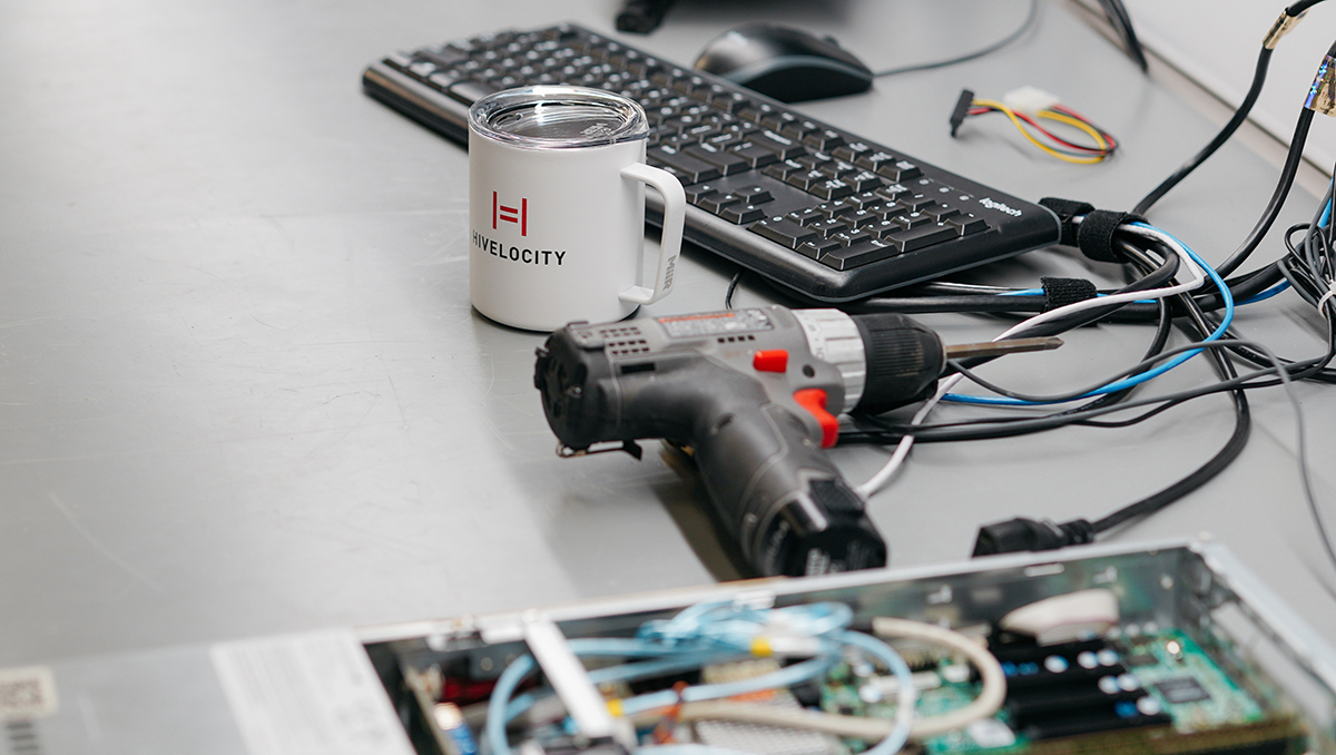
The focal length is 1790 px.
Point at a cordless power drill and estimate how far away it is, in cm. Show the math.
Position in the image: (749, 410)
Edge pixels: (533, 379), (1050, 346)
Size in the image = sqrt((1050 - 533)**2 + (379 - 346)**2) = 518 px
Actual size ~ 23.3 cm
Depth = focal length * actual size / size in the image = 1790 * 23.3 / 518 = 80.5 cm
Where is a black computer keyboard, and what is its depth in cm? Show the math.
Position in the image: (742, 163)
Edge pixels: (389, 56), (1051, 243)
Size in the image = sqrt((1051 - 389)**2 + (243 - 56)**2) = 688 px
Actual size ~ 40.4 cm
Depth = focal length * actual size / size in the image = 1790 * 40.4 / 688 = 105.1 cm
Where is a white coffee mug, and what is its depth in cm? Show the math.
Position in the image: (562, 208)
Edge pixels: (549, 88), (576, 319)
Size in the image = sqrt((576 - 549)**2 + (319 - 88)**2) = 233 px
Actual size ~ 11.7 cm
Depth = focal length * actual size / size in the image = 1790 * 11.7 / 233 = 89.9 cm
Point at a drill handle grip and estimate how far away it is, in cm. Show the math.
Position in the image: (784, 494)
Edge pixels: (710, 419), (855, 568)
Size in the image = sqrt((855 - 710)**2 + (568 - 419)**2) = 208 px
Actual size ~ 8.8 cm
Depth = focal length * actual size / size in the image = 1790 * 8.8 / 208 = 75.7 cm
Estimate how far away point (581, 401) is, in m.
0.794
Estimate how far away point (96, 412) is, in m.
0.868
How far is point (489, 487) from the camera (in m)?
0.828
